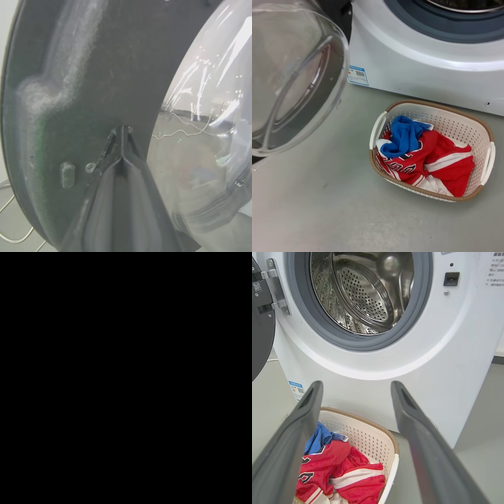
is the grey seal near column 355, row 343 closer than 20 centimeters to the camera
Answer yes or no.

No

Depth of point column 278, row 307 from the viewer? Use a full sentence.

The estimated depth of point column 278, row 307 from the camera is 44.0 centimeters.

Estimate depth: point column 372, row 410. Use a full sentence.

From the lens, point column 372, row 410 is about 57.0 centimeters away.

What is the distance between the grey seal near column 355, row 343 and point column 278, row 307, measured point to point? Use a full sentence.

The direct distance between the grey seal near column 355, row 343 and point column 278, row 307 works out to 23.6 centimeters.

